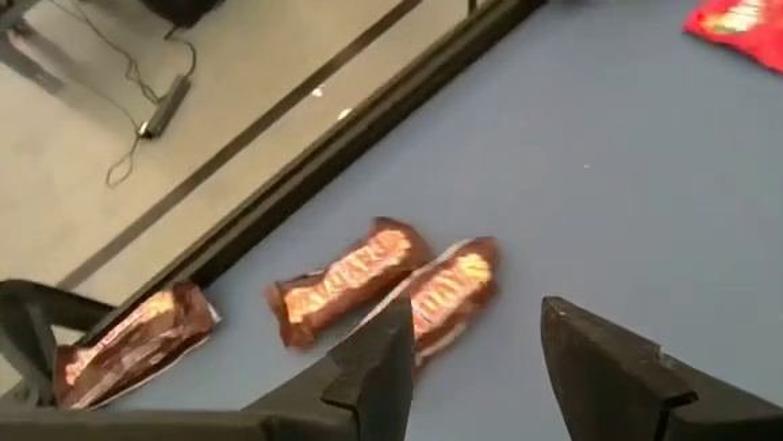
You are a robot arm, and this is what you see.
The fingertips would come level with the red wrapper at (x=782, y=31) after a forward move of 18 cm.
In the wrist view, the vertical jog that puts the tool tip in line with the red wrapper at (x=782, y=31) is 9 cm up.
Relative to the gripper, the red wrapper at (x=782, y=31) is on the right.
